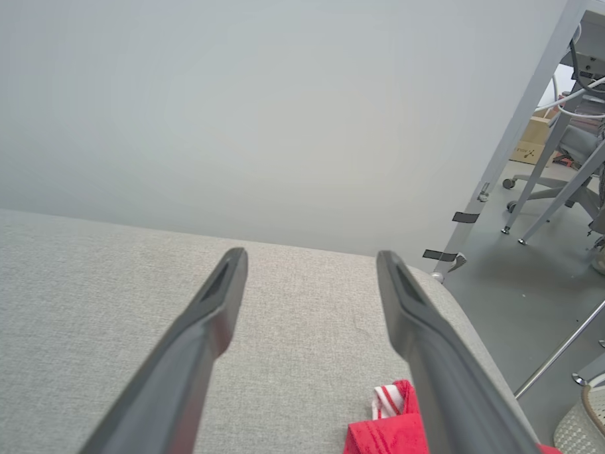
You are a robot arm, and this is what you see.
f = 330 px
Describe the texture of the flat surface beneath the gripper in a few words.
Fine, speckled grey weave
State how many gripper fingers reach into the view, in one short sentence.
There are two gripper fingers in view.
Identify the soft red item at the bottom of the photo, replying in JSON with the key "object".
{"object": "cloth"}
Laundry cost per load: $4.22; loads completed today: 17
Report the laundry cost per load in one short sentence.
The laundry cost per load is $4.22.
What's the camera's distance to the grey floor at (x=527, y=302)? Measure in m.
1.218 m.
